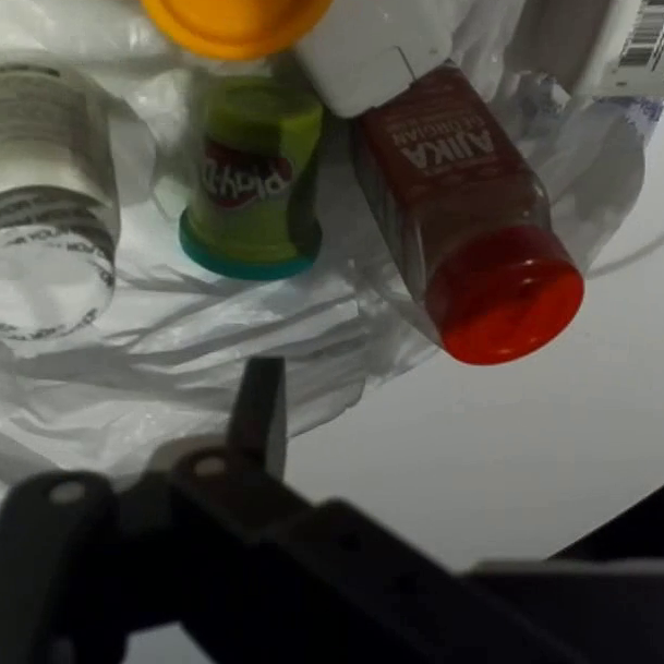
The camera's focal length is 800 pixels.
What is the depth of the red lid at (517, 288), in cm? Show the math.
True span: about 4.1 cm
Endpoints: (439, 328), (571, 262)
Span in the image = sqrt((571 - 439)^2 + (328 - 262)^2) = 148 px
Depth = focal length * true span / span in the image = 800 * 4.1 / 148 = 22.2 cm
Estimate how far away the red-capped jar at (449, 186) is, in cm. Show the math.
True span: about 9.3 cm
Endpoints: (403, 94), (532, 352)
Span in the image = sqrt((532 - 403)^2 + (352 - 94)^2) = 288 px
Depth = focal length * true span / span in the image = 800 * 9.3 / 288 = 25.8 cm
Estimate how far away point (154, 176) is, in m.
0.281
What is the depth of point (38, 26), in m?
0.238
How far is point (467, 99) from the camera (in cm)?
26.3
